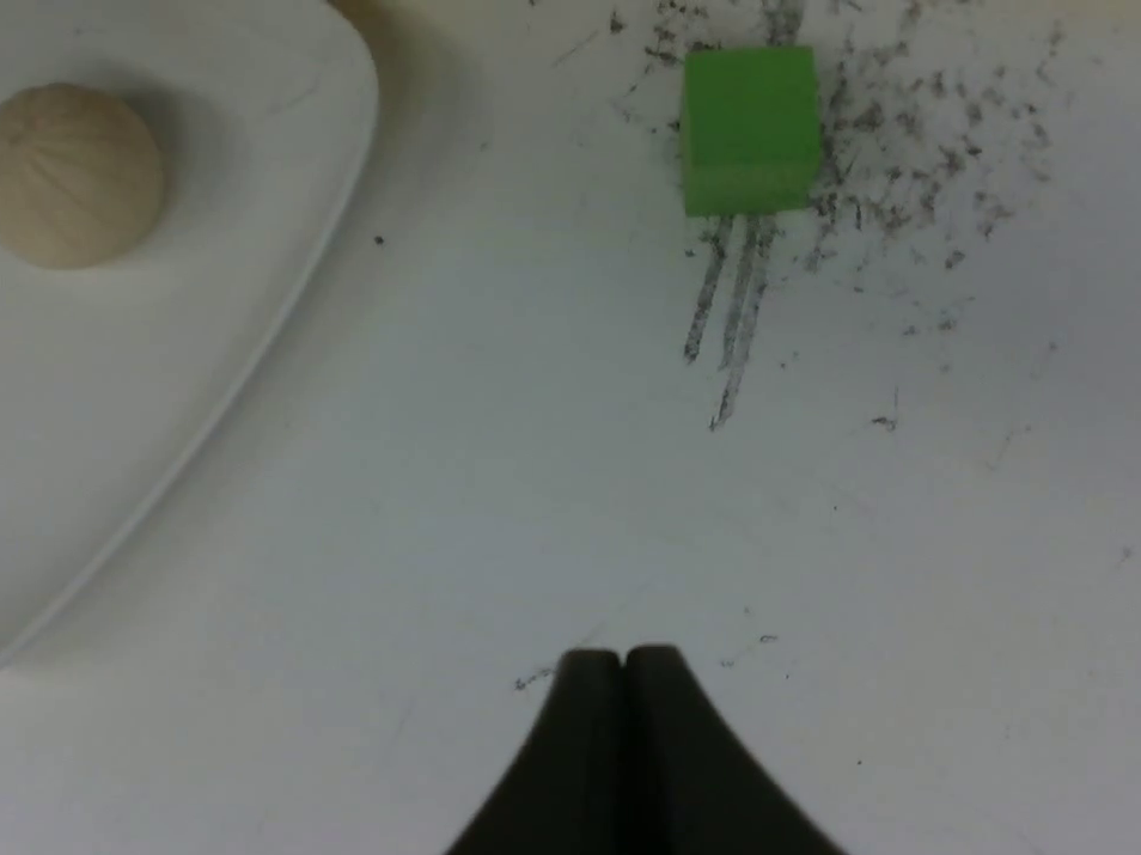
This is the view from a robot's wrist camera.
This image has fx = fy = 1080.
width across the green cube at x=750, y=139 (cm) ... 3.8
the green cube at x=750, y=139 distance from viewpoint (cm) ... 30.4
